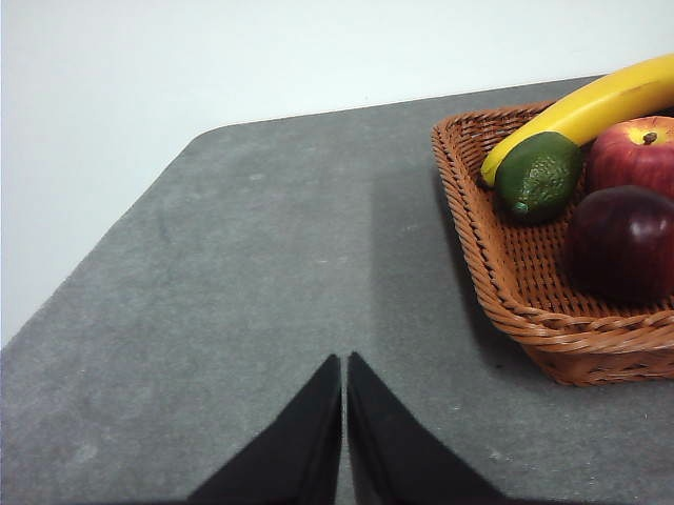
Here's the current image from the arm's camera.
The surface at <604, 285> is 2.7 cm above the table.
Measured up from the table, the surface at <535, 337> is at 5.6 cm.
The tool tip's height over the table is 11.6 cm.
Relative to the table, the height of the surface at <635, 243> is 5.8 cm.
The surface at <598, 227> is 5.9 cm above the table.
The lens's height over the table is 20.7 cm.
